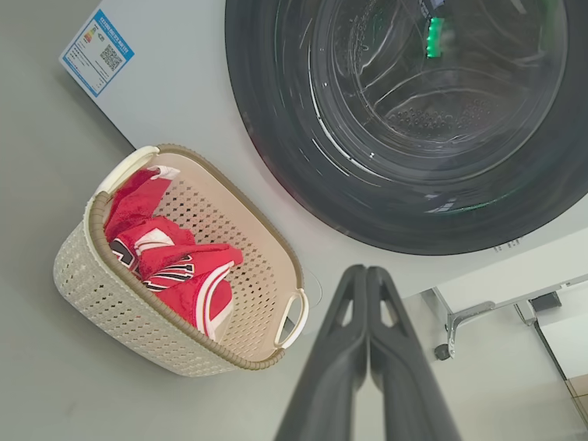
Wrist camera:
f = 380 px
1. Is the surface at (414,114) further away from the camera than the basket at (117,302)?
yep
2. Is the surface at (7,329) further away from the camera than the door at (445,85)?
nope
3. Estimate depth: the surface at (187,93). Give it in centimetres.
approx. 57 cm
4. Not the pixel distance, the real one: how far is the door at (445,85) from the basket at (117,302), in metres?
approx. 0.47 m
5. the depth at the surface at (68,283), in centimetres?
approx. 45 cm
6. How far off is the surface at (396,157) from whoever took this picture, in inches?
approx. 21 in
